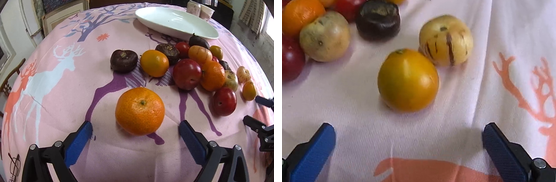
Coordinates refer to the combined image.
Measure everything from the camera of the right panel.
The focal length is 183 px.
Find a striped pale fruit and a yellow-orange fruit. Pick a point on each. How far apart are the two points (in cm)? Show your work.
Striped pale fruit: at (446, 40), depth ~ 11.7 cm
Yellow-orange fruit: at (408, 80), depth ~ 9.9 cm
Offset across the image ~ 3.5 cm
Depth offset = 11.7 - 9.9 = 1.8 cm
Distance = sqrt(offset across the image**2 + depth offset**2) = sqrt(3.5**2 + 1.8**2) = 3.9 cm
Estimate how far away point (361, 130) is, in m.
0.112
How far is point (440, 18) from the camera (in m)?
0.130
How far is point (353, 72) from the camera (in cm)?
13.9
